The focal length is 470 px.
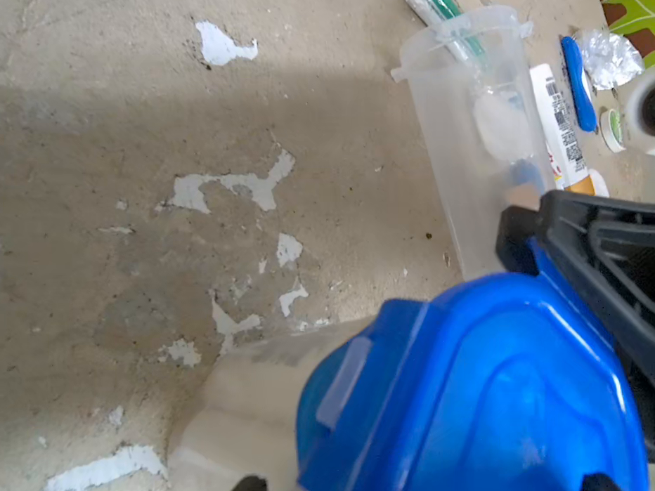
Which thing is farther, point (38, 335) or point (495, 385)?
point (38, 335)

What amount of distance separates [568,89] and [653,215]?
39.5 cm

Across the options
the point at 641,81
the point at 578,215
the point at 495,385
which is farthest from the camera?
the point at 641,81

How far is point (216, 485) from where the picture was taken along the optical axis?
0.16 meters

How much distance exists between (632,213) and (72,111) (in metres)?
0.20

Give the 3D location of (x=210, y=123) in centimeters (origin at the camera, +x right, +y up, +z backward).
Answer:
(-5.0, 5.3, -23.3)

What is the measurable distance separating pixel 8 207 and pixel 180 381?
0.267 ft

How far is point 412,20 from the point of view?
33.1 centimetres

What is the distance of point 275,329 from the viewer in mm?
228

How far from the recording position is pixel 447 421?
0.08m

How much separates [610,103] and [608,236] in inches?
19.58

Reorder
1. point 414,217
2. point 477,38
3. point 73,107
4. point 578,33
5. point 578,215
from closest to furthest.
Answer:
point 578,215
point 73,107
point 477,38
point 414,217
point 578,33

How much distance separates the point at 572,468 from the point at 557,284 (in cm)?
4.1

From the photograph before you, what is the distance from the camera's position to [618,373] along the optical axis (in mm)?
108

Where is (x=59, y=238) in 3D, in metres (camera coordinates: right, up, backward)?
(-0.092, 0.003, -0.194)

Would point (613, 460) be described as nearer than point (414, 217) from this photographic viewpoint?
Yes

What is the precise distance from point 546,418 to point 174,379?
0.15 m

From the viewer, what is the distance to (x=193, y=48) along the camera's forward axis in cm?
23.7

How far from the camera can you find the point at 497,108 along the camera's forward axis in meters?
0.25

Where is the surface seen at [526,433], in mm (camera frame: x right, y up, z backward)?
(41, -36, -91)

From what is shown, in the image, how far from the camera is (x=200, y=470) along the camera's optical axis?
0.549ft

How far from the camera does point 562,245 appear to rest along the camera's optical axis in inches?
4.13

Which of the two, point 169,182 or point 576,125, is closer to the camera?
point 169,182
